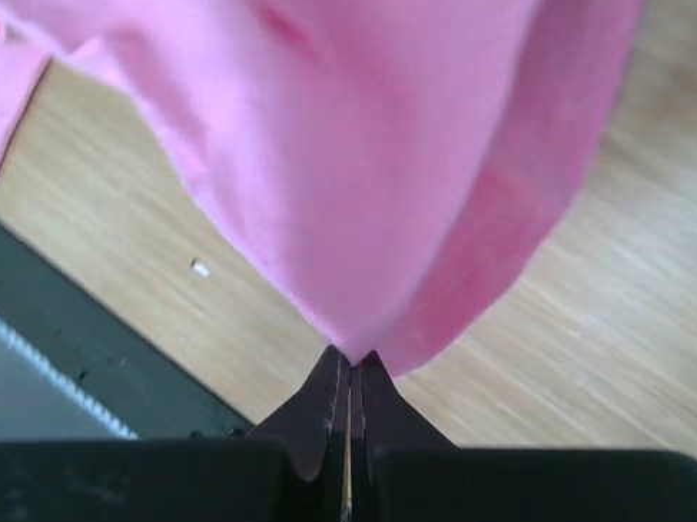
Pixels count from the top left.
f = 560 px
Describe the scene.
A dark two-jawed gripper is pinching the edge of a pink cloth above a light wood-grain surface. A small white bit lies on the surface, and a dark-edged grey item with a pale, stitched-looking line is at the lower left.

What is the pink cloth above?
The pink cloth is above a light wood-grain surface.

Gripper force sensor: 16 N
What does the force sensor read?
The gripper force sensor reads 16 N.

For alignment with the spot near (30, 278), what lateral step should the arm take? No need to be exact.
Approximately 28 centimetres left.

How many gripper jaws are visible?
Two jaws.

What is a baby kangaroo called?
A joey.

